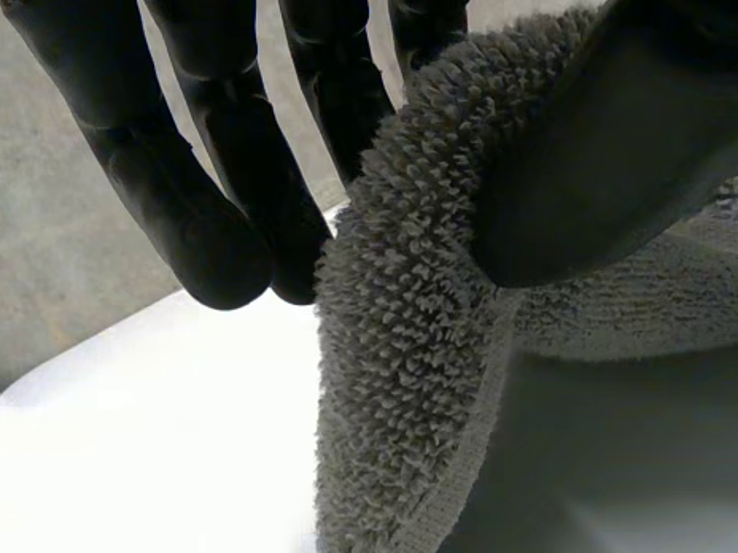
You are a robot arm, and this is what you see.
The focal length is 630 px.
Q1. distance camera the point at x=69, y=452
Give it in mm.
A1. 486 millimeters

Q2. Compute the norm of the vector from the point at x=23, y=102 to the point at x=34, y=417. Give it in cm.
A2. 32.4 centimeters

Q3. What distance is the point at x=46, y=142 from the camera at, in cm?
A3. 68.6 centimeters

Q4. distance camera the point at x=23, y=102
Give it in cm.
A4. 67.1 centimeters

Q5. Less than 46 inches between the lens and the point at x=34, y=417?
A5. Yes

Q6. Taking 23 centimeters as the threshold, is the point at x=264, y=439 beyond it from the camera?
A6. Yes

